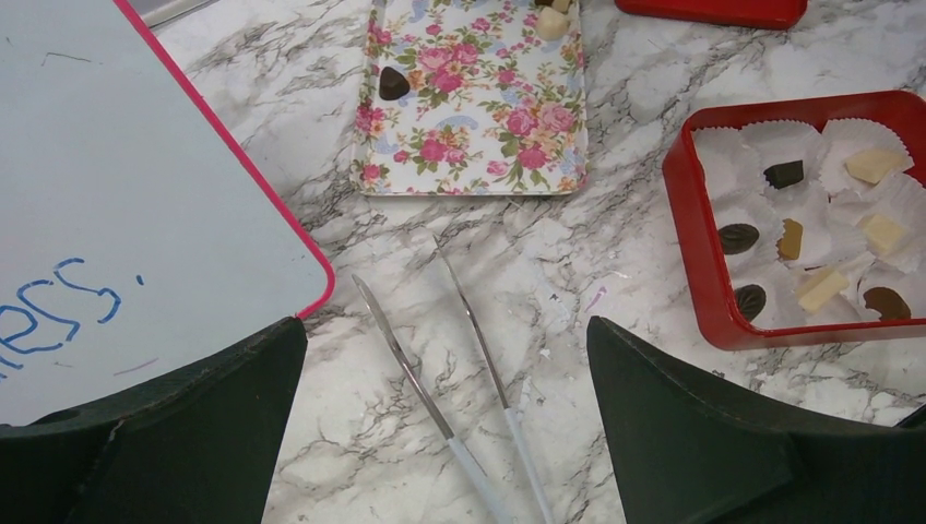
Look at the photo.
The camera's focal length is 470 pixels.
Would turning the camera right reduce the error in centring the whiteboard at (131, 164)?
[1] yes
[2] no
2
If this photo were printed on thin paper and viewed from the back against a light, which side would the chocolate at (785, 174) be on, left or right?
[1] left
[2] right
1
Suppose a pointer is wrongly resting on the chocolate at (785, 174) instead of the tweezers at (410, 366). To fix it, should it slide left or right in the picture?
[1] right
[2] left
2
